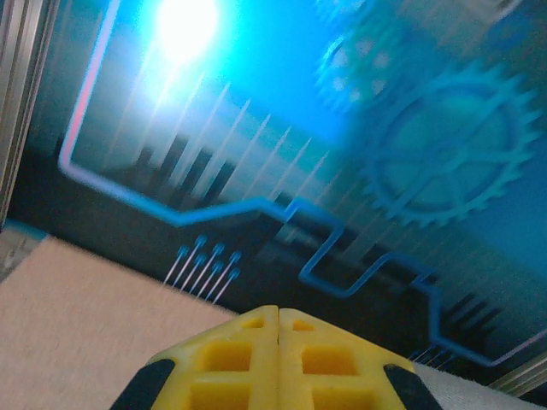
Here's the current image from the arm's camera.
**Question:** What depth would a depth sensor at the camera report for the surface at (234, 313)? In centimeters, please. Roughly is fine.
**Answer:** About 71 centimeters.

**Question:** The surface at (257, 83) is how far from the surface at (118, 387)? In centimeters, please. Roughly is fine.
**Answer:** Roughly 48 centimeters in a straight line.

**Question:** How far is the surface at (147, 200) from where the picture was taken? In centimeters, please. Roughly is fine.
**Answer:** I'd say 57 centimeters.

